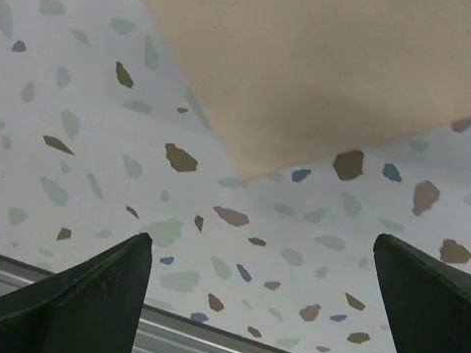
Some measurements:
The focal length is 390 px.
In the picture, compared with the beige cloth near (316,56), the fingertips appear lower.
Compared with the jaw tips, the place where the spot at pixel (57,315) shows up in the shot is lower.
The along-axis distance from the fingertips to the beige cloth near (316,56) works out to 6.3 cm.
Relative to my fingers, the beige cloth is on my right.
